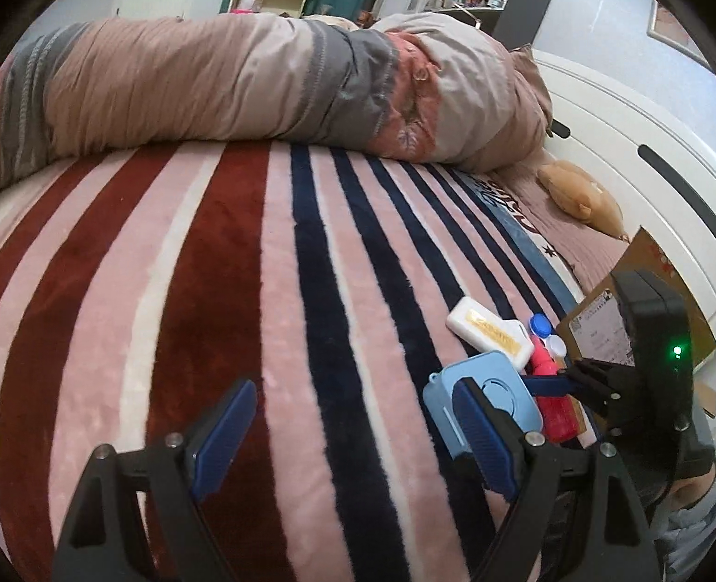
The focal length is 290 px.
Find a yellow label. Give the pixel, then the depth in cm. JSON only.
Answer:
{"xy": [489, 330], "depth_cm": 22.9}

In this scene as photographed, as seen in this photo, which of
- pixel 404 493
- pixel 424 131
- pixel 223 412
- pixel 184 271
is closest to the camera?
pixel 223 412

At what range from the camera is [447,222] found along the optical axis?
39.5 cm

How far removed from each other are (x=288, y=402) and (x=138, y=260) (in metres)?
0.175

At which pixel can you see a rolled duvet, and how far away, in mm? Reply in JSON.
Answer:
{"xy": [263, 85], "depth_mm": 311}

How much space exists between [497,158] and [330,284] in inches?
22.35

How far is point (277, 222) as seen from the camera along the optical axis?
0.912 ft

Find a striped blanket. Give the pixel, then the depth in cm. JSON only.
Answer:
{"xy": [244, 286], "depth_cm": 21.0}

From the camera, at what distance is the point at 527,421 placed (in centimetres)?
17.1

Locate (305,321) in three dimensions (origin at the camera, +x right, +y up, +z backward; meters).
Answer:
(-0.038, -0.022, -0.205)

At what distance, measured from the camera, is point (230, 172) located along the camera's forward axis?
324mm

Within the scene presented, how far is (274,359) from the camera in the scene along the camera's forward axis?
0.176 meters

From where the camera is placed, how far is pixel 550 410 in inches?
7.48

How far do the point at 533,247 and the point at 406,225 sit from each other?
0.914 feet

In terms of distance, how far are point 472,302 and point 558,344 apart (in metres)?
0.130

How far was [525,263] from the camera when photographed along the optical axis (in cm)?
39.5

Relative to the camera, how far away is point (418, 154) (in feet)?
1.657

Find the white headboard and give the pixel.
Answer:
[635, 127]

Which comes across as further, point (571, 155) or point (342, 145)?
point (571, 155)

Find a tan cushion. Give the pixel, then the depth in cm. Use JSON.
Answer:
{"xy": [579, 197], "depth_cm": 43.0}

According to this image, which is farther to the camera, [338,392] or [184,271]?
[184,271]

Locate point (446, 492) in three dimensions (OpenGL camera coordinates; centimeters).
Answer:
(5.7, -12.7, -14.2)

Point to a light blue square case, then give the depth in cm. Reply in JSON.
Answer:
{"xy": [500, 397], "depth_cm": 17.9}
